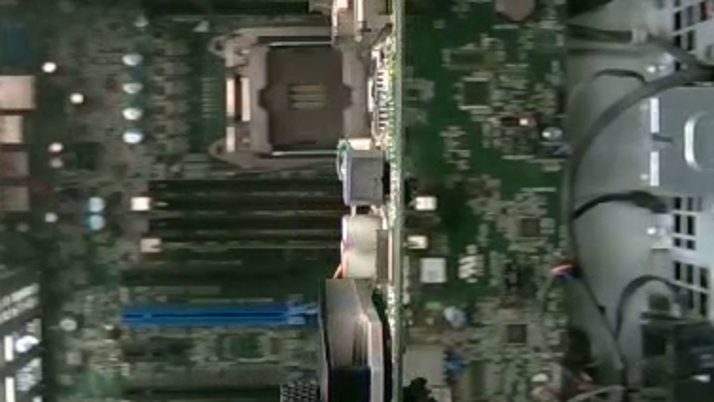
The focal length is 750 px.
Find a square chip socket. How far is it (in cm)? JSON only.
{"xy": [294, 88], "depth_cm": 40.1}
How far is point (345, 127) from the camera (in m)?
0.401
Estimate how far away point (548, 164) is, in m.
0.408
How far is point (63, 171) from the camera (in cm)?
39.6
